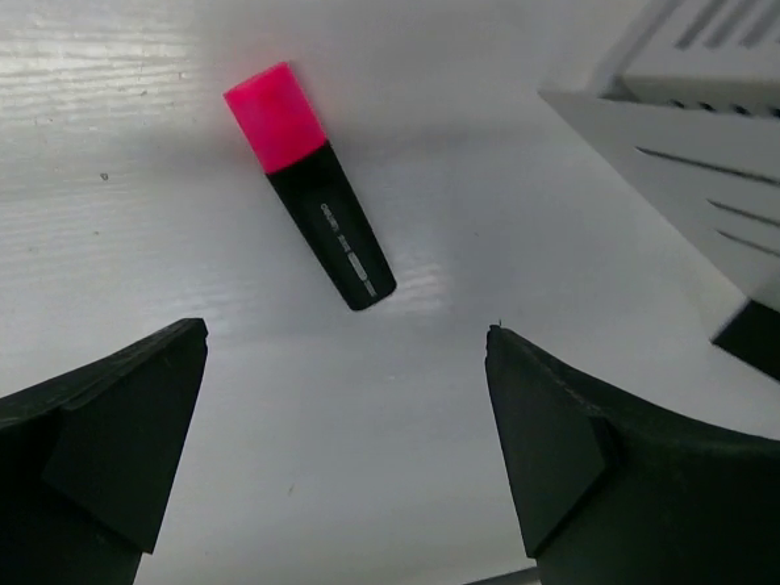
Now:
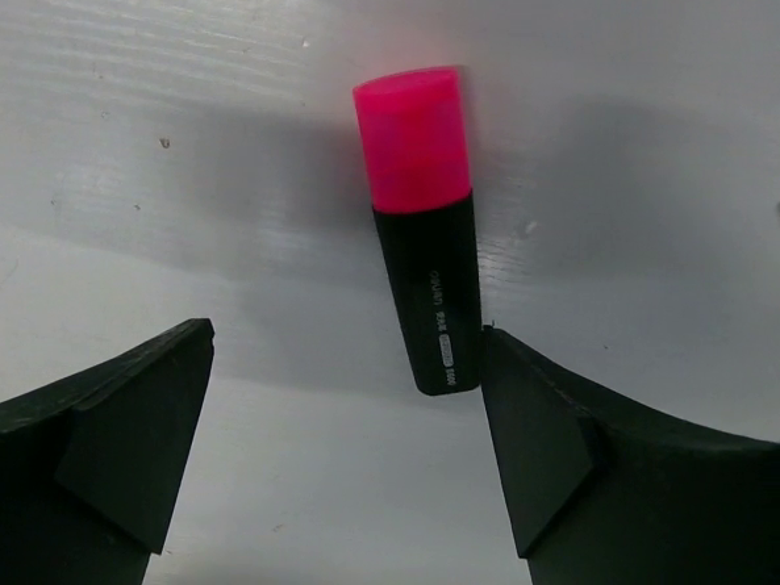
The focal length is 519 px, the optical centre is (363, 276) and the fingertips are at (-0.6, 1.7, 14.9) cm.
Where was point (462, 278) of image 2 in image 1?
[347, 207]
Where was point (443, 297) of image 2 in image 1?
[338, 223]
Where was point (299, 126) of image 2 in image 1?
[197, 136]
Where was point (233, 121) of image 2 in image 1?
[149, 146]
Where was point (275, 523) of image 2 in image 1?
[287, 487]
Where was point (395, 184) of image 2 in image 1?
[272, 149]
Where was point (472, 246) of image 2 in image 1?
[345, 180]
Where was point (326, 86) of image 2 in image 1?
[208, 102]
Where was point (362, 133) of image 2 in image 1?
[239, 122]
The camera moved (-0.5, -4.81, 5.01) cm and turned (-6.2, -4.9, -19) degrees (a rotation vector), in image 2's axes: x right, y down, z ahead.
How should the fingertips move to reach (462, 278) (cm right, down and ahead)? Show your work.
Match in image 1: (347, 207)
Lens distortion: small
Without the rotation = (347, 207) rotated by (6.2, 4.9, 19) degrees = (424, 155)
Shift in y = 155 − 278 = -123 px
Pixels from centre = 155 − 276 = -121 px
Depth = (focal length × move down − pixels from centre × move ahead) ÷ shift = (519 × (-4.81) − (-121) × 5.01) ÷ (-123) = (-2496.39 − (-606.21)) ÷ (-123) = -1890.18 ÷ (-123) = 15.4 cm
Right of the camera = (x − centre x) × depth ÷ focal length = (462 − 363) × 15.4 ÷ 519 = 2.9 cm
Down from the camera = (y − centre y) × depth ÷ focal length = (278 − 276) × 15.4 ÷ 519 = 0.1 cm
Offset = (right, down, depth) − fingertips = (2.9, 0.1, 15.4) − (-0.6, 1.7, 14.9) = (3.5, -1.6, 0.5) cm
Between the fingers? no
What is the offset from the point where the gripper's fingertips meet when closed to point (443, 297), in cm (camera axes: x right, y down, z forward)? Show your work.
Match in image 1: (338, 223)
Lens distortion: small
Without the rotation = (338, 223) rotated by (6.2, 4.9, 19) degrees = (410, 168)
Shift in y = 168 − 297 = -129 px
Pixels from centre = 168 − 276 = -108 px
Depth = (focal length × move down − pixels from centre × move ahead) ÷ shift = (519 × (-4.81) − (-108) × 5.01) ÷ (-129) = (-2496.39 − (-541.08)) ÷ (-129) = -1955.31 ÷ (-129) = 15.2 cm
Right of the camera = (x − centre x) × depth ÷ focal length = (443 − 363) × 15.2 ÷ 519 = 2.3 cm
Down from the camera = (y − centre y) × depth ÷ focal length = (297 − 276) × 15.2 ÷ 519 = 0.6 cm
Offset = (right, down, depth) − fingertips = (2.3, 0.6, 15.2) − (-0.6, 1.7, 14.9) = (2.9, -1.1, 0.3) cm
Between the fingers? maybe
